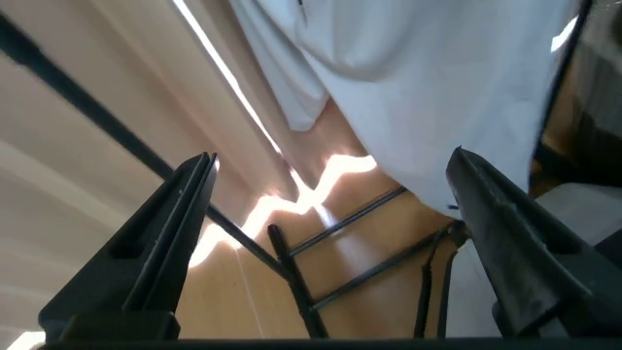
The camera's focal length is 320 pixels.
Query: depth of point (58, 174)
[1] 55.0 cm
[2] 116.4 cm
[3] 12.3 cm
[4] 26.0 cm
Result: [1] 55.0 cm
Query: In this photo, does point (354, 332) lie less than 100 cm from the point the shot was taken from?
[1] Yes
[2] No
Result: [1] Yes
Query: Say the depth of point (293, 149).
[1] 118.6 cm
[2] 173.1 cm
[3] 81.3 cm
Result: [3] 81.3 cm
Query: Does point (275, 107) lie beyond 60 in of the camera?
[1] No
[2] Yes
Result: [1] No
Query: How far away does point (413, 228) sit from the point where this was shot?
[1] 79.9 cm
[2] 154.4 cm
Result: [1] 79.9 cm
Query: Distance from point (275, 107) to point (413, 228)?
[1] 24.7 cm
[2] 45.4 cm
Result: [2] 45.4 cm
